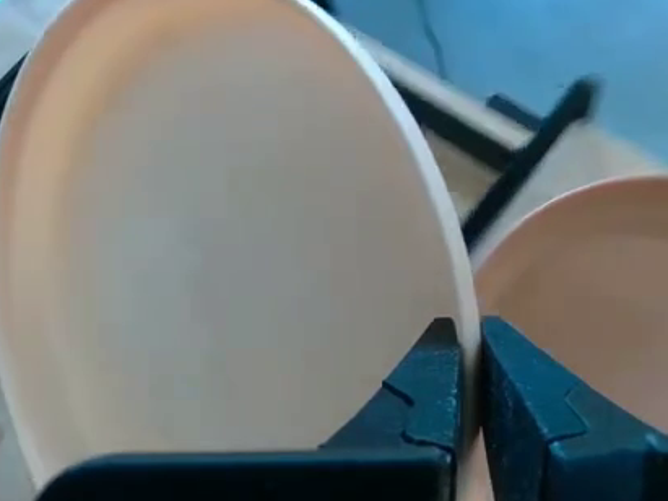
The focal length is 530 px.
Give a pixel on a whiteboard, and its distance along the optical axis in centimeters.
The camera can't see the whiteboard from here.
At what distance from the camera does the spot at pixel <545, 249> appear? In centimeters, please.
Roughly 22.0cm from the viewpoint.
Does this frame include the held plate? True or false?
true
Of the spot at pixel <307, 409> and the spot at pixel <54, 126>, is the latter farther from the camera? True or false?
true
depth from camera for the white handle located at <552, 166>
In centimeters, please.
This image doesn't seem to have a white handle in it.
